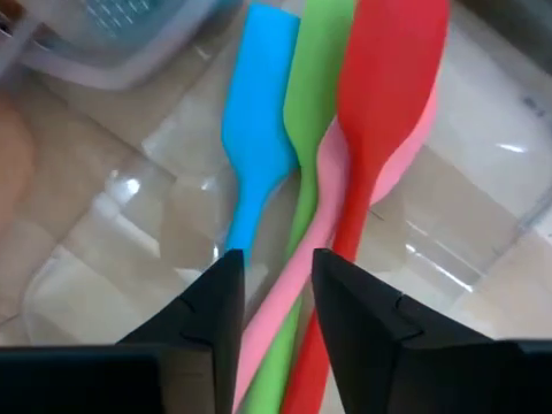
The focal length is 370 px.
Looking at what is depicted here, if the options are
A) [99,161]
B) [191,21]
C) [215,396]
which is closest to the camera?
[215,396]

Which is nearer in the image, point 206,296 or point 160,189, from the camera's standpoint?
point 206,296

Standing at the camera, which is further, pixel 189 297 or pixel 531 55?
pixel 531 55

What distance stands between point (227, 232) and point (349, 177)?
0.190ft

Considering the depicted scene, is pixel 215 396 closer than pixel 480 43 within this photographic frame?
Yes

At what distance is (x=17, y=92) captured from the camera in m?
0.157

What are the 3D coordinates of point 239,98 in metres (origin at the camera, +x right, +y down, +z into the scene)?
(-0.015, -0.044, 0.150)

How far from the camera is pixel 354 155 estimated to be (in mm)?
142

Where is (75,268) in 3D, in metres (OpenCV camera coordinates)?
(-0.093, 0.028, 0.168)

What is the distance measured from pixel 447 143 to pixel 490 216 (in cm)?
3.7

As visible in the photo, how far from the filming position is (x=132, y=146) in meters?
0.162

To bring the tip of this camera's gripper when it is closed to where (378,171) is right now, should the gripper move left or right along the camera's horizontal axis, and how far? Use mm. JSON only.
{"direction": "right", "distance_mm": 36}

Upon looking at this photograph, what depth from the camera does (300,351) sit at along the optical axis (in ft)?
0.526

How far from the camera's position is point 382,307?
0.073 metres

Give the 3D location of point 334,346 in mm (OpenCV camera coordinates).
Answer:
(14, 33, 90)

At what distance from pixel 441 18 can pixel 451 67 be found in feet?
0.121

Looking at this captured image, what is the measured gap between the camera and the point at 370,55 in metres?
0.129

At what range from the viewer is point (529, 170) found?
0.541 ft

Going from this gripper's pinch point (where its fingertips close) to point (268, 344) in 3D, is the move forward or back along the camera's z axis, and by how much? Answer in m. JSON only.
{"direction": "forward", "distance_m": 0.045}

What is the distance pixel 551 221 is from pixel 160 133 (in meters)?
0.172

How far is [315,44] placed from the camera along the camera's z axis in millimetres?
145

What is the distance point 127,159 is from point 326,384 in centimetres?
13.5

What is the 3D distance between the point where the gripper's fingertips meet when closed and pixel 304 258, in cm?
4.2

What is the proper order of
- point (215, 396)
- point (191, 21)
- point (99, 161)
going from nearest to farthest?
point (215, 396) < point (191, 21) < point (99, 161)

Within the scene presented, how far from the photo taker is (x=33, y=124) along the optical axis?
159mm

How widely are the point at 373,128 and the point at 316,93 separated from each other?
0.085 ft

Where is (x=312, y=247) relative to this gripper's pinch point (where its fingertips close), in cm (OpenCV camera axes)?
(1.1, -0.2, 4.1)
